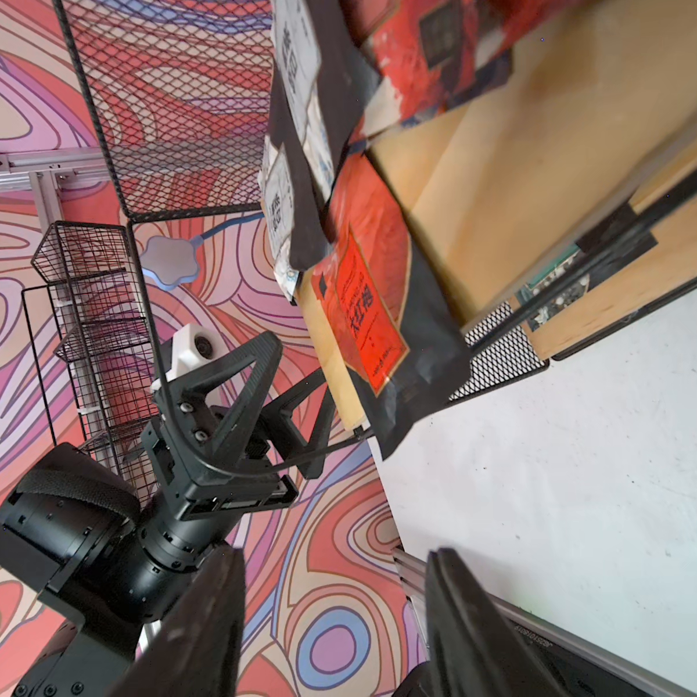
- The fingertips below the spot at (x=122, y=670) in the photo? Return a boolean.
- False
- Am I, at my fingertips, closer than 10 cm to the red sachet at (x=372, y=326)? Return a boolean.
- True
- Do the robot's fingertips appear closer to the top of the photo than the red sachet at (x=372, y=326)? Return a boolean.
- False
